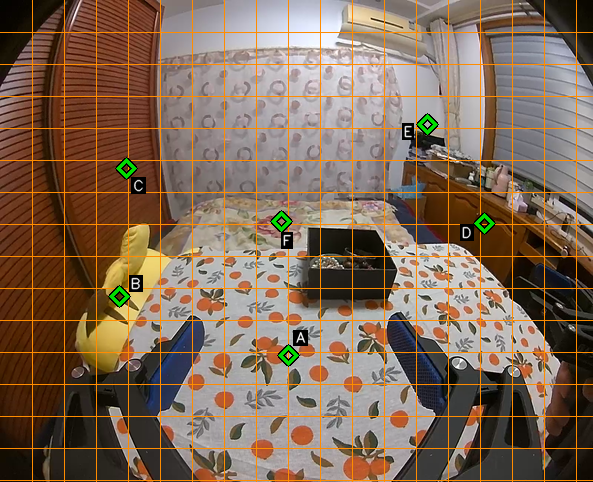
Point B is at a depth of 424 millimeters.
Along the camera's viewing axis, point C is 750 millimeters out.
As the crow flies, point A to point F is 1052 millimeters.
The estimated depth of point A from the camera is 251 millimeters.
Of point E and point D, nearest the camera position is point D.
